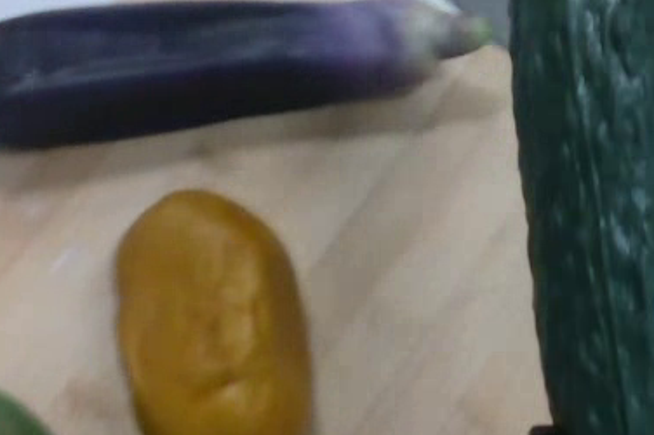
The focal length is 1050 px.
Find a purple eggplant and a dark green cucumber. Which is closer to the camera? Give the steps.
Purple eggplant: pixel (98, 73), depth ≈ 35.7 cm
Dark green cucumber: pixel (635, 300), depth ≈ 15.5 cm
Compare the depths: 15.5 < 35.7
Closer to the camera: dark green cucumber
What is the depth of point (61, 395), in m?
0.361
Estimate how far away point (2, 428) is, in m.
0.319
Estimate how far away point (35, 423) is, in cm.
34.4
